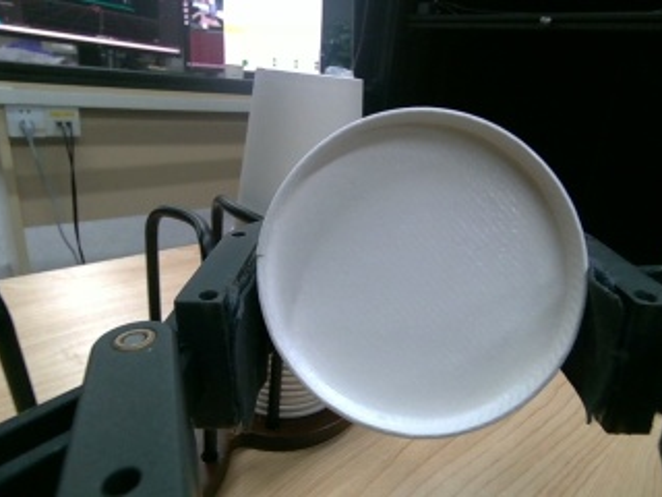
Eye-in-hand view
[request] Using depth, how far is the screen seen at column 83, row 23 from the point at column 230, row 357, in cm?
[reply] 186.9
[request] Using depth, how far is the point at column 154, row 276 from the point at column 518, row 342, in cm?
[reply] 21.0
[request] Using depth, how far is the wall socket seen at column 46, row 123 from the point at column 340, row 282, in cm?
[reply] 146.9
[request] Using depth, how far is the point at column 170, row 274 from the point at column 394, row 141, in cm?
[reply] 39.1
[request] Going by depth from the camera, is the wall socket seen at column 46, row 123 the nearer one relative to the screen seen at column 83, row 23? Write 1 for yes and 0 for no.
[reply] 1
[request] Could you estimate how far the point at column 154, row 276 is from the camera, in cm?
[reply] 24.8
